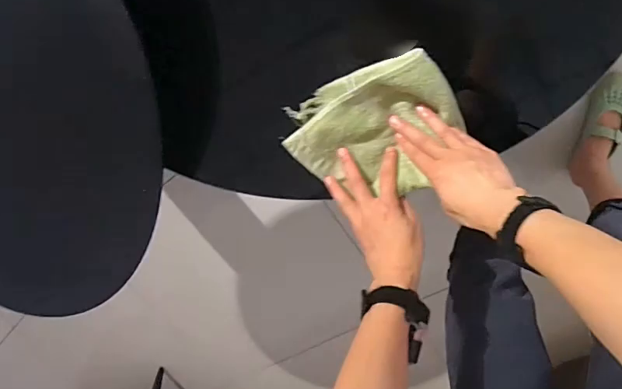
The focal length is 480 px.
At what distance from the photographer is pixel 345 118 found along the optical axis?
52.5 cm

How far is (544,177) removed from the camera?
3.199 feet

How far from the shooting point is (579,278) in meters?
0.285

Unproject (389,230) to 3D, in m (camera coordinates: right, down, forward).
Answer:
(0.082, 0.037, 0.496)

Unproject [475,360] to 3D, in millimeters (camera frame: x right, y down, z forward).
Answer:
(205, 210, 552)

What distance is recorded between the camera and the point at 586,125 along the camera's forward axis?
32.38 inches

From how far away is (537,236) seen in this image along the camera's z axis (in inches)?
13.45

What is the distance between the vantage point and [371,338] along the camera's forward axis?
404mm

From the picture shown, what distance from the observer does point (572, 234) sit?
314mm

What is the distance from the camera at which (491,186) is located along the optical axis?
1.411 ft

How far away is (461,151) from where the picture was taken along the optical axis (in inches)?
18.77
